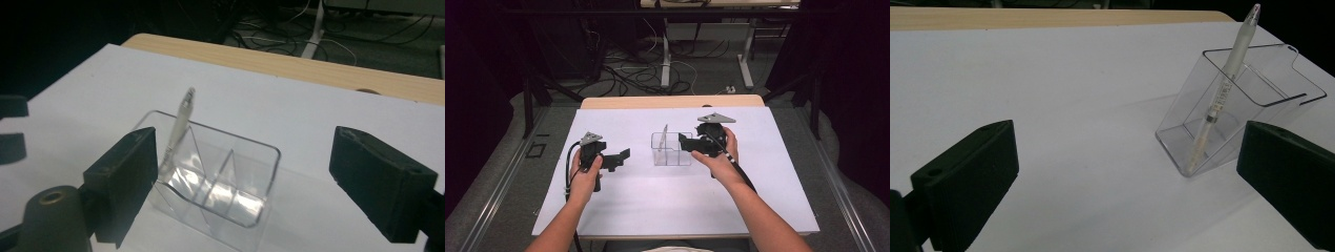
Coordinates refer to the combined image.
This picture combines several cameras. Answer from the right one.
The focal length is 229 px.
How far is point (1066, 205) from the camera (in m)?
0.18
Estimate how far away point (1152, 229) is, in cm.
18.0
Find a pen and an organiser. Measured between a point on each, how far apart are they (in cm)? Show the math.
Pen: at (1219, 94), depth ~ 16.6 cm
Organiser: at (1236, 121), depth ~ 16.3 cm
Gap across the image ~ 2.2 cm
Depth gap = 16.6 - 16.3 = 0.3 cm
Straight-line distance = sqrt(gap across the image**2 + depth gap**2) = sqrt(2.2**2 + 0.3**2) = 2.2 cm
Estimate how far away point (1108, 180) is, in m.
0.20
